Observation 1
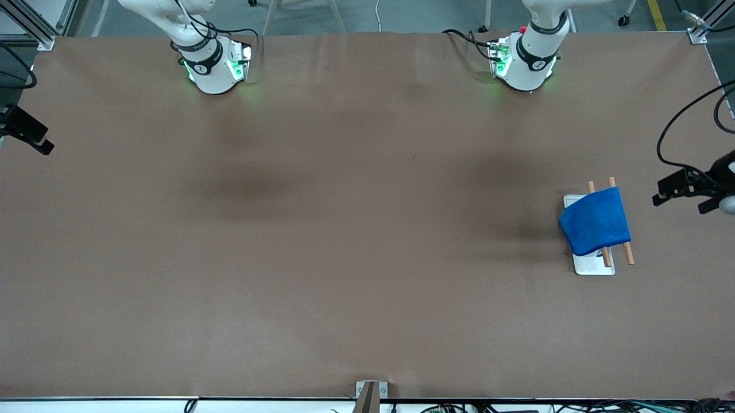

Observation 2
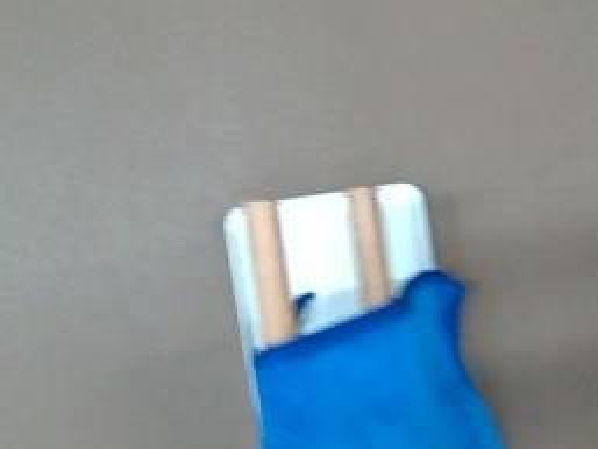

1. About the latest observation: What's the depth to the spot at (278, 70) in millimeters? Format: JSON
{"answer_mm": 506}
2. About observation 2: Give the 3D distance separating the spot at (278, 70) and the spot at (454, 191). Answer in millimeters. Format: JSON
{"answer_mm": 117}
